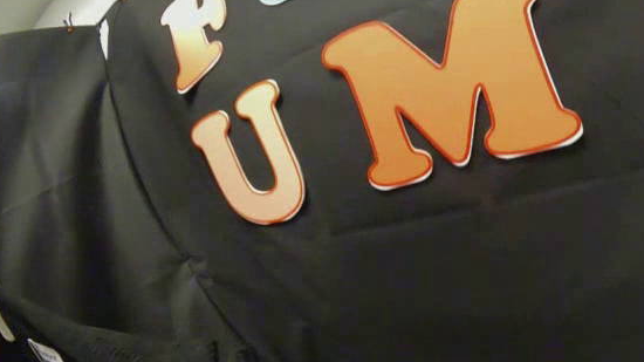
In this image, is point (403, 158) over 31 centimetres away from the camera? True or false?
True.
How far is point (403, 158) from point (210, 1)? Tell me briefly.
roughly 69.8 centimetres
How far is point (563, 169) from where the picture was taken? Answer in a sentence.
I'd say 49.4 centimetres.
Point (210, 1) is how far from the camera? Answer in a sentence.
I'd estimate 84.0 centimetres.
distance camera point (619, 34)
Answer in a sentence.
It's about 39.1 centimetres away.
